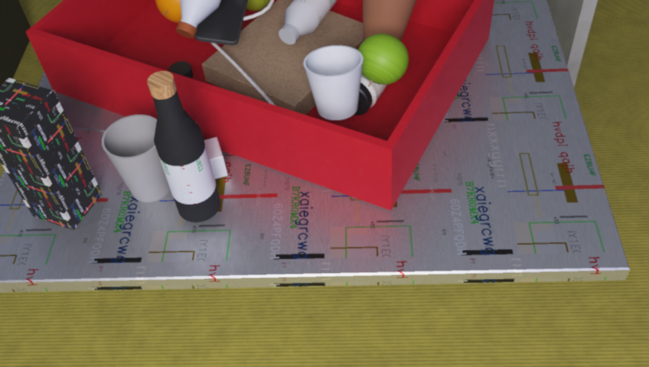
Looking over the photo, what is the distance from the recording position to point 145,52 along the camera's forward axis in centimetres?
122.2

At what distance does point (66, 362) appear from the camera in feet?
5.719

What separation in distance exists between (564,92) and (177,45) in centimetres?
63.7

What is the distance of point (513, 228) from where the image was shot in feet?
3.097

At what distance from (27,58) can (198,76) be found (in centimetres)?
160.9

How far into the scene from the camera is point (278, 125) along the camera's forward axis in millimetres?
953

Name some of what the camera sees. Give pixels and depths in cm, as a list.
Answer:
- cup (336, 89): 97.1 cm
- box (44, 155): 89.1 cm

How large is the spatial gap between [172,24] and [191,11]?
0.592ft

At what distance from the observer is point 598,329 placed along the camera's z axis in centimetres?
171.3

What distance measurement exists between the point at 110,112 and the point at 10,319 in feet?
3.132

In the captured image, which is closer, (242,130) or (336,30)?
(242,130)

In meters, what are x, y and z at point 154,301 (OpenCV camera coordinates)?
(-0.435, 0.302, 1.841)

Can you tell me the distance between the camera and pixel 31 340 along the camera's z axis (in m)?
1.789

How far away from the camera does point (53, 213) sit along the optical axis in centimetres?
97.2

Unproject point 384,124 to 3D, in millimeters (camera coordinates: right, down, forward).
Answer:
(90, -89, 1075)

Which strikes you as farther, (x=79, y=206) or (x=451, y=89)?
(x=451, y=89)

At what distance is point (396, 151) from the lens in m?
0.900

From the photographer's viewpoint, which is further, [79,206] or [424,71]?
[424,71]
